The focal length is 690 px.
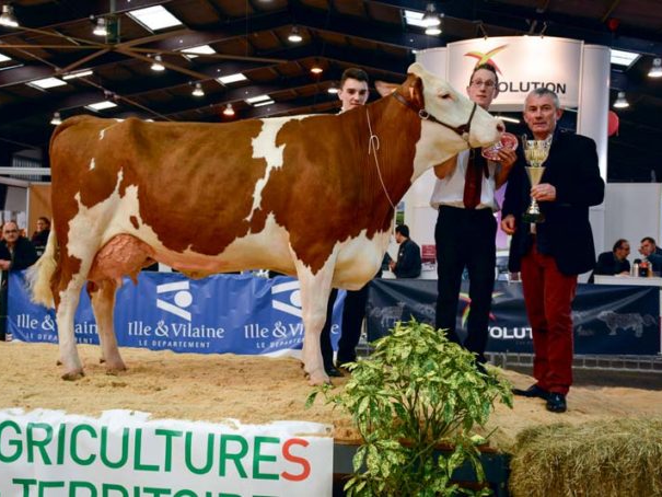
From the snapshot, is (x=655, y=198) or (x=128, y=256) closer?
(x=128, y=256)

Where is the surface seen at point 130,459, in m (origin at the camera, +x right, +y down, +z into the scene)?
(-0.98, 1.03, 3.35)

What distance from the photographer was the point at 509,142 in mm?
4065

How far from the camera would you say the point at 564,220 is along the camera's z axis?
393cm

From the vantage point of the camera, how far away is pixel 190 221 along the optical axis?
4.32m

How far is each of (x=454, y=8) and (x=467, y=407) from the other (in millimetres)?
12853

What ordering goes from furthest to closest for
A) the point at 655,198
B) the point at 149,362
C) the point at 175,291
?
the point at 655,198, the point at 175,291, the point at 149,362

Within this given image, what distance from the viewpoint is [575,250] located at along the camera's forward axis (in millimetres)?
3875

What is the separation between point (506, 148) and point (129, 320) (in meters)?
5.59

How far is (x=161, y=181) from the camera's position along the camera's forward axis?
435 centimetres

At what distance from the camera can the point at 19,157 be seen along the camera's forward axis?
2935 cm

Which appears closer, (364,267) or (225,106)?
(364,267)

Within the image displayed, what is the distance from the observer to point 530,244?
4108mm

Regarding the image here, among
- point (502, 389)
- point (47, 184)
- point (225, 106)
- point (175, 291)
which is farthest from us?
point (225, 106)

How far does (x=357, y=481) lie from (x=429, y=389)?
0.57 meters

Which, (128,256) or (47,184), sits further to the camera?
(47,184)

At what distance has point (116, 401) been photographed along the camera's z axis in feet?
12.3

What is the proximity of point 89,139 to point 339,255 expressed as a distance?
1848 mm

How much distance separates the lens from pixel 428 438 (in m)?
3.17

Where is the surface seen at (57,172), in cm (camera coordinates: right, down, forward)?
(-183, -51, 458)

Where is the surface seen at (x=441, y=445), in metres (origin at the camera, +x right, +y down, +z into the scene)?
(0.51, 0.91, 3.19)

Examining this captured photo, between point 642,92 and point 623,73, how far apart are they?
700mm

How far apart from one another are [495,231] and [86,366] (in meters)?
3.02
